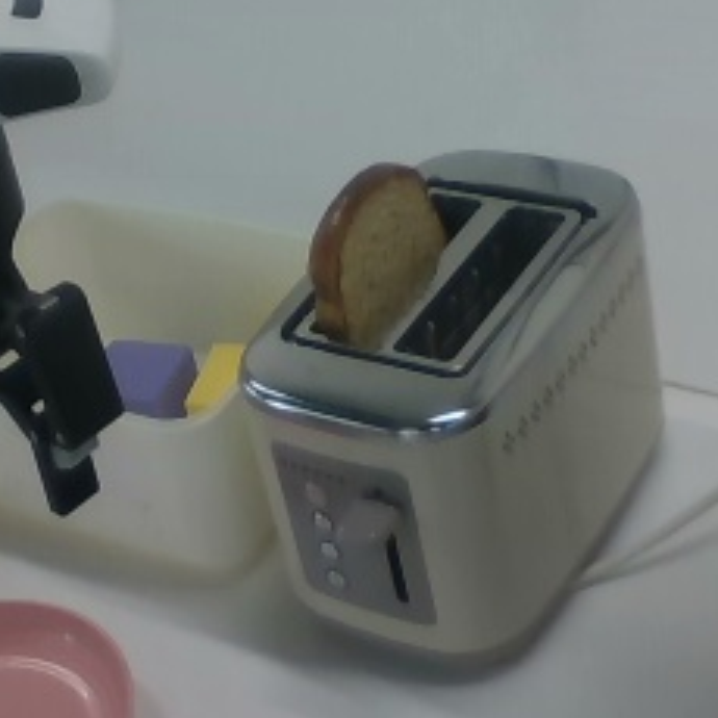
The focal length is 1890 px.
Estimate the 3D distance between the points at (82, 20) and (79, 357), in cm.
12.4
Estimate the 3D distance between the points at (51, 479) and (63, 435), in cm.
3.6
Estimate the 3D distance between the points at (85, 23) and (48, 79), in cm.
2.5
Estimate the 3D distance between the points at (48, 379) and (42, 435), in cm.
3.6
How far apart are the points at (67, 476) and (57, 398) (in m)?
0.05
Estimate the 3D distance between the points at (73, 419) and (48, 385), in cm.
1.7
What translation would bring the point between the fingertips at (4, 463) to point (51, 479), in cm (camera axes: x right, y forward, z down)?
2.3, -5.0, 0.0
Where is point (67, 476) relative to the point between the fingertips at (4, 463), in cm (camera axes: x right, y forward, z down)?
2.9, -5.1, -0.1
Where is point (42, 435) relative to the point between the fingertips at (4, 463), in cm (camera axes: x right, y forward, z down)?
2.1, -6.7, -1.8
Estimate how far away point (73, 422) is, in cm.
69.8
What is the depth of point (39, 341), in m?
0.68
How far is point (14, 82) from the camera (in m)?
0.65
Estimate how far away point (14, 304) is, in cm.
69.6
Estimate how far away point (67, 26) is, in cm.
65.6
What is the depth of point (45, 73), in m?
0.65
